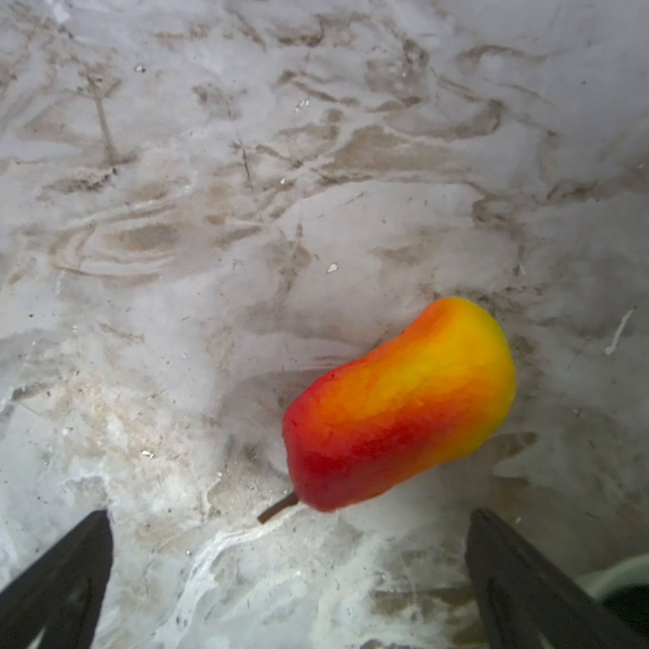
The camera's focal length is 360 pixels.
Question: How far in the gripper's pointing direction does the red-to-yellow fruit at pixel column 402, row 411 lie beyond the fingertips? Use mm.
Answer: 16 millimeters.

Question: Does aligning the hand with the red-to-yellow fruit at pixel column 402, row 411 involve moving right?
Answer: Yes.

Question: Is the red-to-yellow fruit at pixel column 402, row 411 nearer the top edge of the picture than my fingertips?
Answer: Yes.

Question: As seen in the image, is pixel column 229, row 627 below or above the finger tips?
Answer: Below.

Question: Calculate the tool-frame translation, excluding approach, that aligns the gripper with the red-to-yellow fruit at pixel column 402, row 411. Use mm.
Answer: Right by 31 millimeters / up by 23 millimeters.

